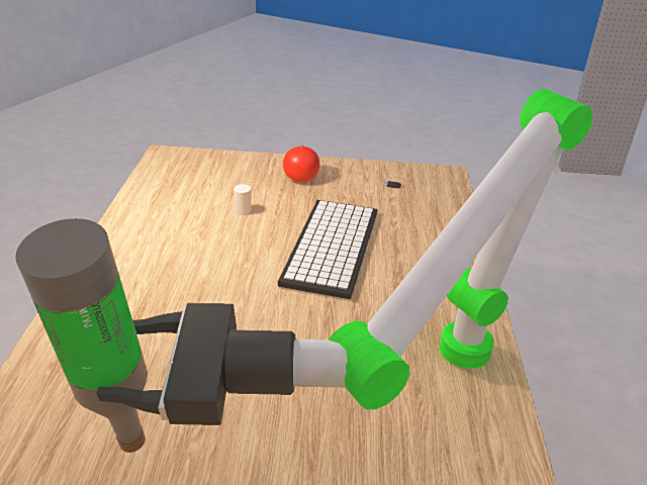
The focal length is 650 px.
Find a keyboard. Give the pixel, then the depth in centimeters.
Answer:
(330, 250), 120.2 centimeters

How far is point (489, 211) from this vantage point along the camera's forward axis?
28.60 inches

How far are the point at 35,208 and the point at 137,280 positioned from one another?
5.376 ft

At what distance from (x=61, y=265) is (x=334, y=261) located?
0.690m

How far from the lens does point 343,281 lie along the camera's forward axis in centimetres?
112.5

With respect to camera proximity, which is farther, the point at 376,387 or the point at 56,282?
the point at 376,387

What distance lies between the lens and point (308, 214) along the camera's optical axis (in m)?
1.339

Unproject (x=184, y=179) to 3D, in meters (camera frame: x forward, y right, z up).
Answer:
(1.441, -0.310, 0.141)

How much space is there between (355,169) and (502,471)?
33.46 inches

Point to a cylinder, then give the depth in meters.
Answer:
(243, 199), 1.304 meters

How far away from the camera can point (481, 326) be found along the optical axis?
956 mm

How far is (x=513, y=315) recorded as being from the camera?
6.970ft

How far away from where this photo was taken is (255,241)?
1.243 m

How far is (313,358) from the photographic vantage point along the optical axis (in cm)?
62.0

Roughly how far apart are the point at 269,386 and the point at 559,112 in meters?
0.493

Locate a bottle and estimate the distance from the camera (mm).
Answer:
(86,317), 554 mm

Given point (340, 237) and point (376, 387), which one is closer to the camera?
point (376, 387)

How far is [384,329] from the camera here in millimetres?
637

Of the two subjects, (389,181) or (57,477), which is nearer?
(57,477)

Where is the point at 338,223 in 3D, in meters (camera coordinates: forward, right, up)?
(1.285, 0.029, 0.037)
